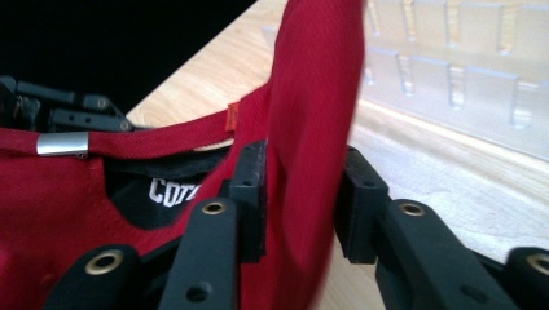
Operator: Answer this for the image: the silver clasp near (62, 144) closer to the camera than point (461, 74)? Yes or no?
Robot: Yes.
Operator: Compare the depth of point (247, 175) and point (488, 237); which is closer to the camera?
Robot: Point (247, 175).
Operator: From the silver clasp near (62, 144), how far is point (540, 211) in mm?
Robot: 291 mm.
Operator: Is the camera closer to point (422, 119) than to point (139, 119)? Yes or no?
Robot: Yes.
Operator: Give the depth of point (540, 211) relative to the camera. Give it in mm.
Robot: 176 mm.
